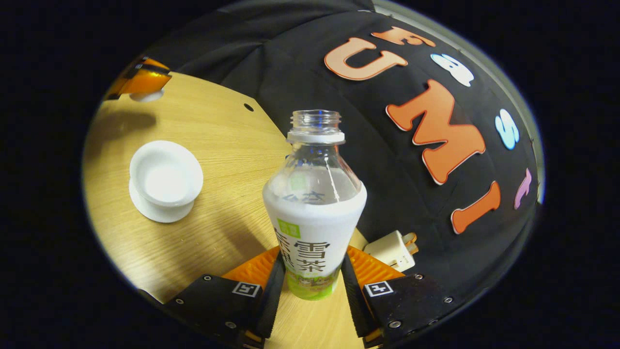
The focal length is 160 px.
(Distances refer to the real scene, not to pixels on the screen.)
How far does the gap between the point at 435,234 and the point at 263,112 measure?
952 mm

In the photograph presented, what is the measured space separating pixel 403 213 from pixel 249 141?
23.55 inches

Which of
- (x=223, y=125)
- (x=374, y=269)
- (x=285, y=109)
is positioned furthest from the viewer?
(x=285, y=109)

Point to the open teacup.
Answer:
(165, 177)

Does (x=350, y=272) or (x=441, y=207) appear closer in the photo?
(x=350, y=272)

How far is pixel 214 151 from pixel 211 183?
0.332 feet

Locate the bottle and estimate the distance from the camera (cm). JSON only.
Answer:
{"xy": [314, 208], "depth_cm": 6.7}

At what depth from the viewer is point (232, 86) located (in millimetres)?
552

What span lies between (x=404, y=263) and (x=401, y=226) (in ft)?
0.674

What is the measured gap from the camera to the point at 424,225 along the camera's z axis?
0.460 m

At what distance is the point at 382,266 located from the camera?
0.284ft

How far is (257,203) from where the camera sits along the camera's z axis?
29.1cm

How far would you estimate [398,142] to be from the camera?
0.460 meters

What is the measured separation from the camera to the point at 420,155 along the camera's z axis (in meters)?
0.434

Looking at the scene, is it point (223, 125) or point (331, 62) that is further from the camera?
point (331, 62)

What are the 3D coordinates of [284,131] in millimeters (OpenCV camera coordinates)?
(-111, -226, 618)

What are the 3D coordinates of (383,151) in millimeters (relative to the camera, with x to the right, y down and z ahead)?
(253, -104, 490)

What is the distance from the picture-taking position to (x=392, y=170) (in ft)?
1.606

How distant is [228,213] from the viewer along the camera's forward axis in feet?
0.741
